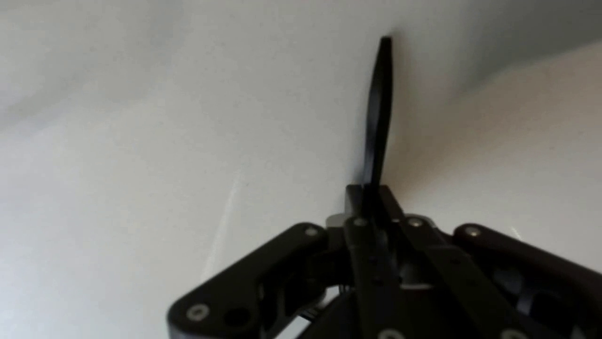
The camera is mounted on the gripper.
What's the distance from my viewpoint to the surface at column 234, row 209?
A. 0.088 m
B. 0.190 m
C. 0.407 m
B
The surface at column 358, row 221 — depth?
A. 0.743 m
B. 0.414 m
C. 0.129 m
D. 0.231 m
C
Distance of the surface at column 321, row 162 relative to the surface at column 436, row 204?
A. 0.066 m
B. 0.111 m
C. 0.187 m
A
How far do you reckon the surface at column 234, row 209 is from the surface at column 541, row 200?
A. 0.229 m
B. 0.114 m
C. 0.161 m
C
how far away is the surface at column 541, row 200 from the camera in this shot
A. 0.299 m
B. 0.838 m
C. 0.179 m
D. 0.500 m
C
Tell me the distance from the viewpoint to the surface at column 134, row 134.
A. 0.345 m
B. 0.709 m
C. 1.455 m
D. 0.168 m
D
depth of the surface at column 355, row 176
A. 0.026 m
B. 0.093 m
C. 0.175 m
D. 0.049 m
C
